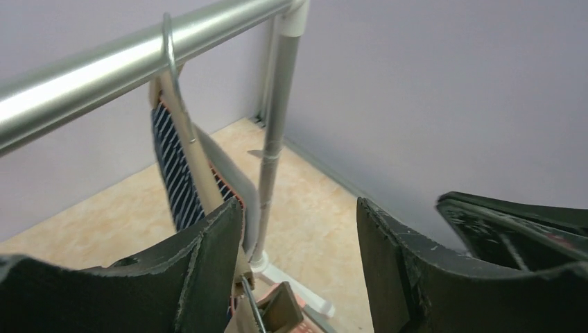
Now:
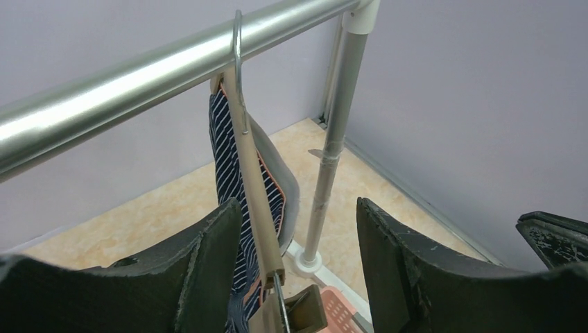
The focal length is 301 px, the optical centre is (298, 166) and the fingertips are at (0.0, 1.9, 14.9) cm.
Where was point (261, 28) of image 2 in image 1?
[193, 32]
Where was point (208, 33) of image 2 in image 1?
[137, 37]
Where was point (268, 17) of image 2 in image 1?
[200, 21]
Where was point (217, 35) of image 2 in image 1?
[147, 38]
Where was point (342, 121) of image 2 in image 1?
[280, 120]
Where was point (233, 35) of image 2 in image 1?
[163, 39]
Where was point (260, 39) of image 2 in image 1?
[193, 43]
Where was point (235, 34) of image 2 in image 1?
[165, 38]
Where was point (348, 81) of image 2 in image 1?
[284, 82]
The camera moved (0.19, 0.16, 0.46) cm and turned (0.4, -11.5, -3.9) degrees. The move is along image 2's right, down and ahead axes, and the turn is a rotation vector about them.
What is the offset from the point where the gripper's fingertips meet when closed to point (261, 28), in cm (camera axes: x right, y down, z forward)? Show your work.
In image 1: (193, 32)
Lens distortion: small
With the camera's turn undone = (193, 32) rotated by (-0.4, 11.5, 3.9) degrees = (266, 36)
Parallax in y = 36 - 28 = 8 px, too small to triangulate
Depth ≈ 15.0 cm
Right of the camera = (x - centre x) * depth / focal length = (261 - 298) * 15.0 / 301 = -1.8 cm
Down from the camera = (y - centre y) * depth / focal length = (28 - 166) * 15.0 / 301 = -6.9 cm
From the fingertips = (right, down, depth) - fingertips = (-1.8, -6.9, 15.0) - (0.0, 1.9, 14.9) = (-1.8, -8.8, 0.1) cm
If I closed now, would that point be between the fingertips? no
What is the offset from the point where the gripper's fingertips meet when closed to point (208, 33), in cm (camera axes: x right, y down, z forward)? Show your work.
In image 1: (137, 37)
Lens distortion: small
With the camera's turn undone = (137, 37) rotated by (-0.4, 11.5, 3.9) degrees = (216, 41)
Parallax in x = 216 - 208 = 8 px, too small to triangulate
Depth ≈ 13.4 cm
Right of the camera = (x - centre x) * depth / focal length = (208 - 298) * 13.4 / 301 = -4.0 cm
Down from the camera = (y - centre y) * depth / focal length = (33 - 166) * 13.4 / 301 = -5.9 cm
From the fingertips = (right, down, depth) - fingertips = (-4.0, -5.9, 13.4) - (0.0, 1.9, 14.9) = (-4.0, -7.8, -1.5) cm
If I closed now, would that point be between the fingertips? no
